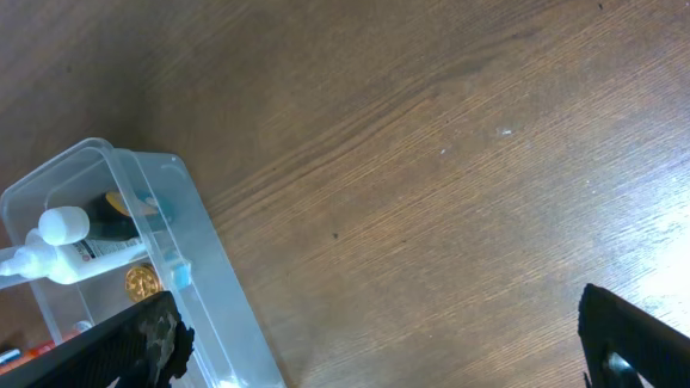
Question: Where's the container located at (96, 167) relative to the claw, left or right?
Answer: left

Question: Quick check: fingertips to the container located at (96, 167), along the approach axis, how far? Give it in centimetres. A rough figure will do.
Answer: 24

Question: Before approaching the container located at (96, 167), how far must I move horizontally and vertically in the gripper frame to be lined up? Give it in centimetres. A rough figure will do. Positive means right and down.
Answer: (-24, 7)

